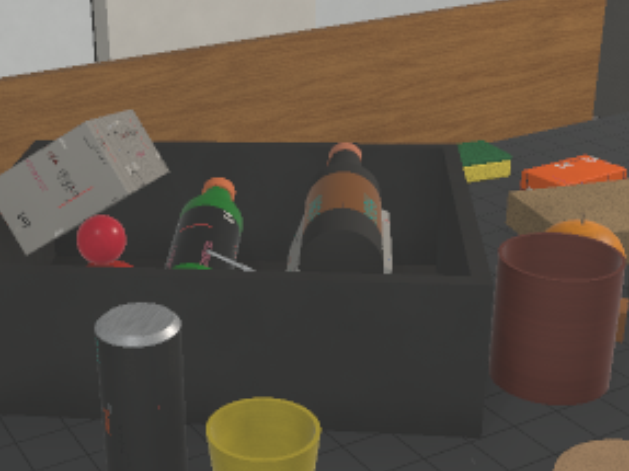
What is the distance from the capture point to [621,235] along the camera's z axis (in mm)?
1038

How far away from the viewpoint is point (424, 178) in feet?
3.298

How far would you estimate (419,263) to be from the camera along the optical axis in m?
1.039

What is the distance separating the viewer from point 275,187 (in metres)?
1.013

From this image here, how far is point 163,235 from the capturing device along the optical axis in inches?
40.83

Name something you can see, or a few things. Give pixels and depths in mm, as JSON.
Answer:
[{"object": "ball", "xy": [101, 239], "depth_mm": 825}, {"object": "bottle", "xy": [342, 217], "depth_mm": 775}]

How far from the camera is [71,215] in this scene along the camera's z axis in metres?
0.842

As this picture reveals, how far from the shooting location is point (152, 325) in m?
0.639
